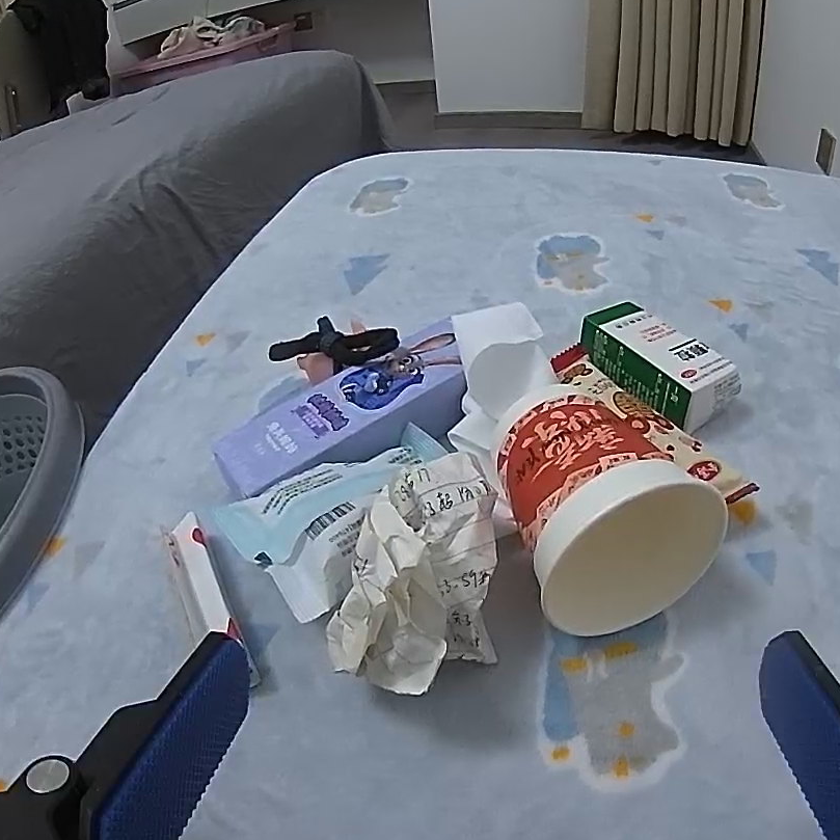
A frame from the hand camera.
**Question:** Okay, and how long is the paper cup near (x=619, y=532) (mm)? Leave out the unit.
**Answer:** 89

**Question:** How far should the jaws open to grab the paper cup near (x=619, y=532) (mm)? Leave out the unit.
**Answer:** 61

**Question:** I need the actual distance from the paper cup near (x=619, y=532) to the purple box near (x=354, y=414), not the on-screen one. Use mm. Leave out the unit.
**Answer:** 136

**Question:** What distance separates the purple box near (x=354, y=414) from the camera (mm)? Leave out the unit.
**Answer:** 279

